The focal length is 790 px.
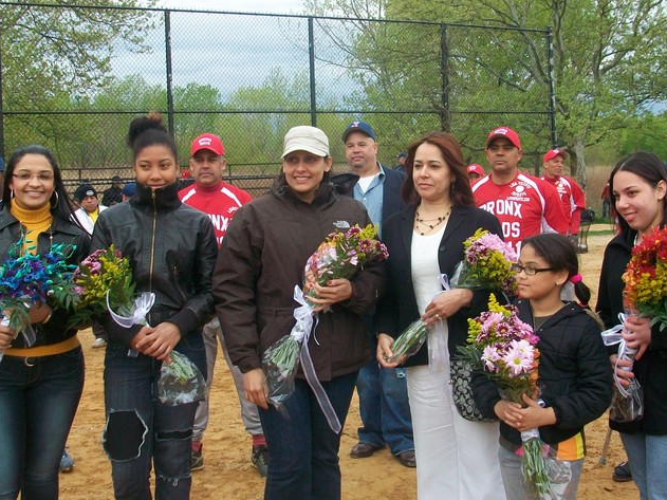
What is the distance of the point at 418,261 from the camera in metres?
3.94

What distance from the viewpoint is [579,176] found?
2737cm

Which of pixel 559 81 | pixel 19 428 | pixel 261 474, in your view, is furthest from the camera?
pixel 559 81

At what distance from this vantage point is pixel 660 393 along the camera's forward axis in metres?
3.20

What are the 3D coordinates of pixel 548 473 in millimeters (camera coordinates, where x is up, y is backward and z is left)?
(-920, -3320, -889)

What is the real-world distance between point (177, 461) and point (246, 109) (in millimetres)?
9376

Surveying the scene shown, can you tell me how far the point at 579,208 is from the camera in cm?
1070

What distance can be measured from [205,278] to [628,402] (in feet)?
6.84

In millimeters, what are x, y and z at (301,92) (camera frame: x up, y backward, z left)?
(2596, -12922, 520)

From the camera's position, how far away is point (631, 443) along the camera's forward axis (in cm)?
336

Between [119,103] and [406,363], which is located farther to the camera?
[119,103]

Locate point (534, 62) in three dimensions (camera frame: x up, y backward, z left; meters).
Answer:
(5.27, -21.94, -5.66)

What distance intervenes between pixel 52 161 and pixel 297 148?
1.22 meters

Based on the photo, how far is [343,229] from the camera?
3842 millimetres

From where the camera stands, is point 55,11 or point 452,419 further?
point 55,11

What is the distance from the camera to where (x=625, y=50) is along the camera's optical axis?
93.5 feet

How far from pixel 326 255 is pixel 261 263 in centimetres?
39

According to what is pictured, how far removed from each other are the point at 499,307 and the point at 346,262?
775 millimetres

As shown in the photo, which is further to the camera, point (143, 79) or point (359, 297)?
point (143, 79)

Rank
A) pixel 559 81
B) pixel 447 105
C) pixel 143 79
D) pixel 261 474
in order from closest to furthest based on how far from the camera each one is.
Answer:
pixel 261 474
pixel 143 79
pixel 447 105
pixel 559 81

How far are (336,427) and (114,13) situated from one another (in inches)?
426

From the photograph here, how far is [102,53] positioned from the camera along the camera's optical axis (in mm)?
13189

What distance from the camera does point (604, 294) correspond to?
11.9 ft
